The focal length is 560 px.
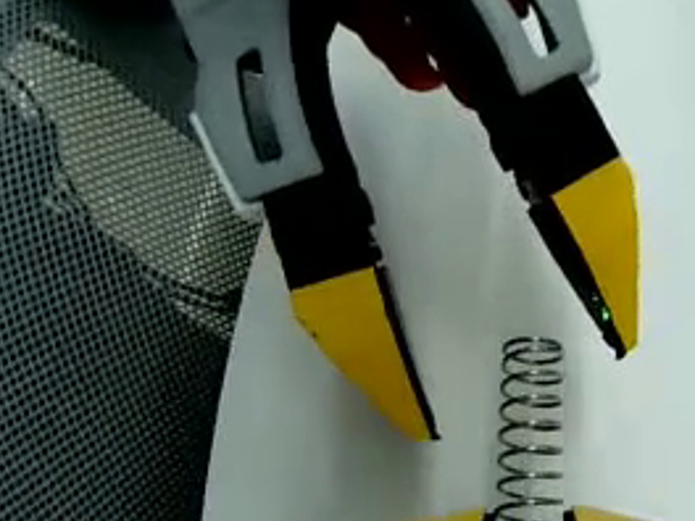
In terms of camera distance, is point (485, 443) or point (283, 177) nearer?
point (283, 177)

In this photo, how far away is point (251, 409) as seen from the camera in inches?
8.35

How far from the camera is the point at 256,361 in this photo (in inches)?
8.69

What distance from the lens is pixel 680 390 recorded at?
0.532 ft

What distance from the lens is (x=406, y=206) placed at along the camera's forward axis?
0.233m

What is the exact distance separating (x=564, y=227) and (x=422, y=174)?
12.7 cm

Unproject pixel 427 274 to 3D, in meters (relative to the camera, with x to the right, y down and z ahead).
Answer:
(0.031, 0.006, 0.215)

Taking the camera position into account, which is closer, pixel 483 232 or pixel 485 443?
pixel 485 443

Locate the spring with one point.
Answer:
(527, 438)

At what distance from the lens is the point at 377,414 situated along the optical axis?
0.640ft

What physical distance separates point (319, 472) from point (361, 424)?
24 mm

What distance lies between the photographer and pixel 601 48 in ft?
0.808

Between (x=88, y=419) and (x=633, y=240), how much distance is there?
22.8 centimetres

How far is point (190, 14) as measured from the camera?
11.8cm

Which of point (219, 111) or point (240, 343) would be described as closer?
point (219, 111)

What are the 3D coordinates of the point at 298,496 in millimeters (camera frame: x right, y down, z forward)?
(-22, 84, 190)

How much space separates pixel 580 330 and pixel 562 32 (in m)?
0.114

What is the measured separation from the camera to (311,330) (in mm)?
127
